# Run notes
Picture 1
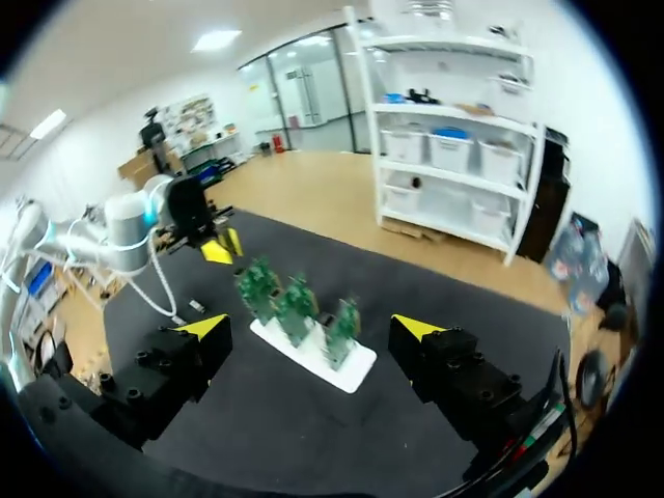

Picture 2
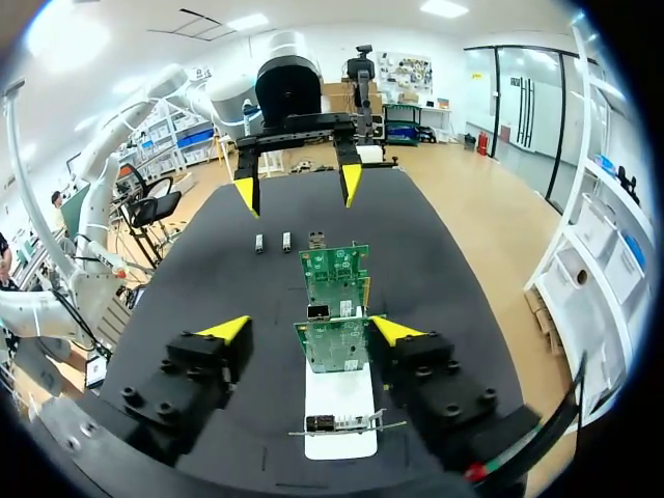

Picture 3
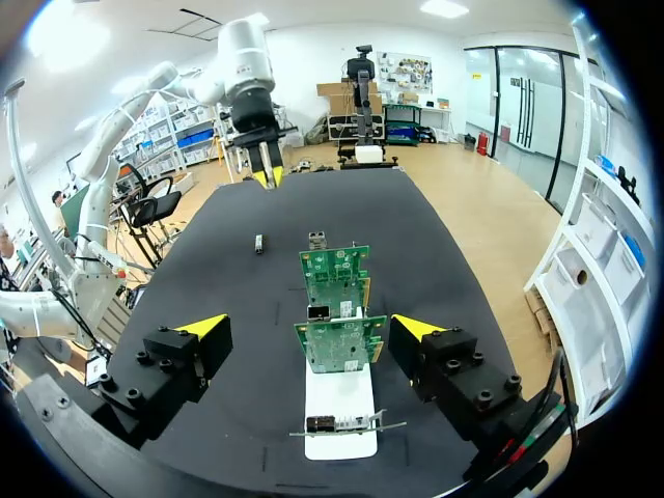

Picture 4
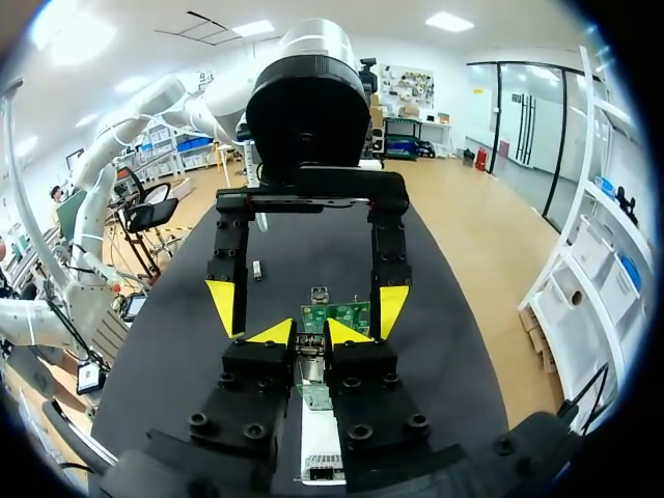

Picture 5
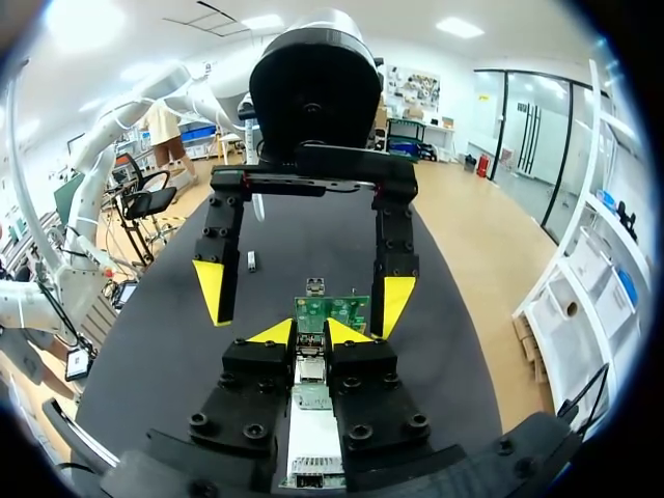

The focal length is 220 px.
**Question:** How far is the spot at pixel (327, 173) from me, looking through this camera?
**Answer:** 127 millimeters.

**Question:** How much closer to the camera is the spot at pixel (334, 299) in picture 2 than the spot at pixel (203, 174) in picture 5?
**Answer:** 2865 millimeters.

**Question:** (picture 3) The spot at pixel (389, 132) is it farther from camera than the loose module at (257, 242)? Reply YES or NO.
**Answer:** YES.

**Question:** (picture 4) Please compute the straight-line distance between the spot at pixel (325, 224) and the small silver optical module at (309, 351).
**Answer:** 471 millimeters.

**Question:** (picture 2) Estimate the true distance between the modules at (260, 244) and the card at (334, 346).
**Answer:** 316 millimeters.

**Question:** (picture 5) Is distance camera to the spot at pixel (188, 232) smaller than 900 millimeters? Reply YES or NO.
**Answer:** YES.

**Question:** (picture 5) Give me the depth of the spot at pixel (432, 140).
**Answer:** 3457 millimeters.

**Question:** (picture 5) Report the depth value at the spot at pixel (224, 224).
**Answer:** 126 millimeters.

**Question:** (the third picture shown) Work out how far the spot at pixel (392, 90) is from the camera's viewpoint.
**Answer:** 3144 millimeters.

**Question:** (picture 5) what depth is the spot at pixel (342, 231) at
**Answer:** 508 millimeters.

